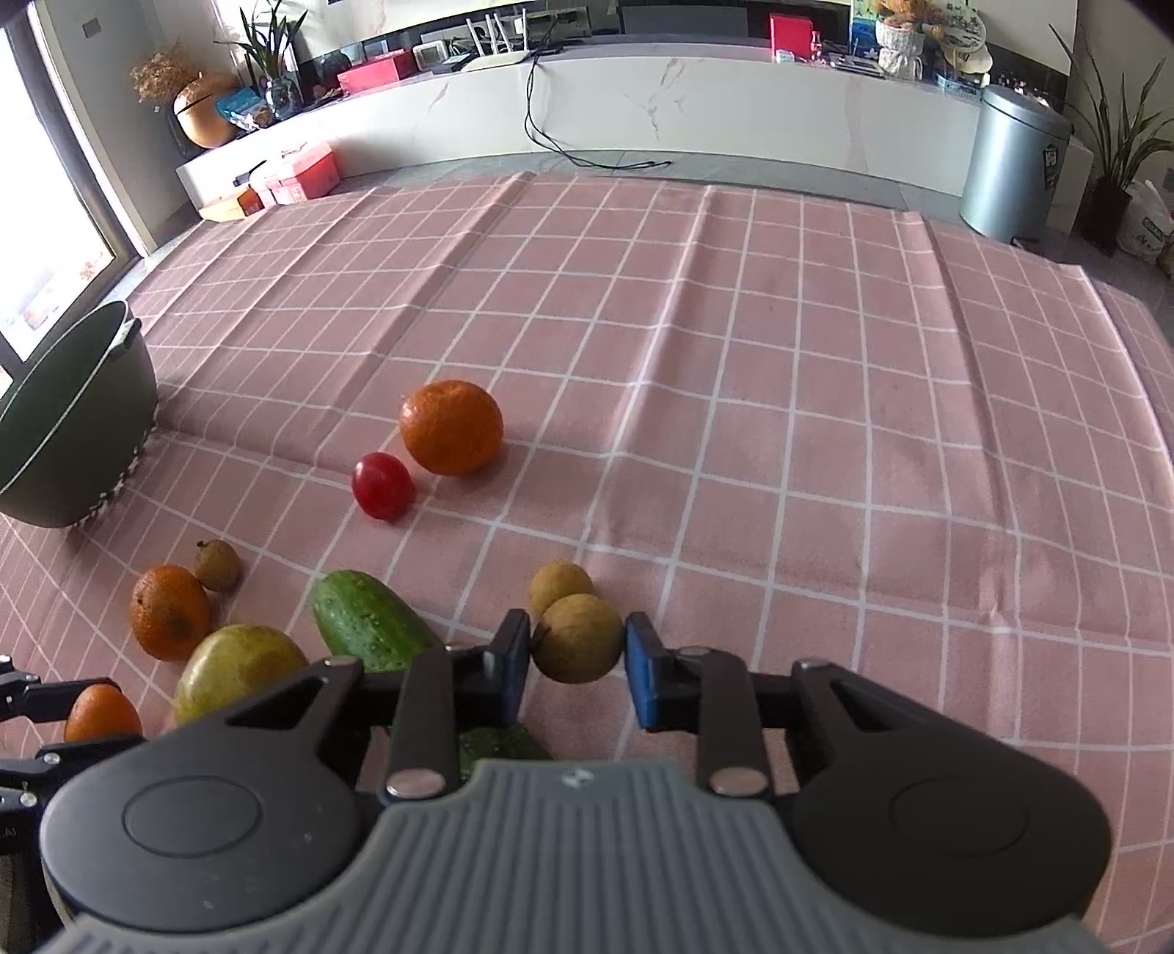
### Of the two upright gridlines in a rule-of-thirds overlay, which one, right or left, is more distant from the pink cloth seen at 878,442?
left

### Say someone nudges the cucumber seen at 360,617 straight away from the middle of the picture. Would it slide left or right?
left

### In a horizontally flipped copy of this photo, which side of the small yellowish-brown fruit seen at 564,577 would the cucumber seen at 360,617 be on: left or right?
right

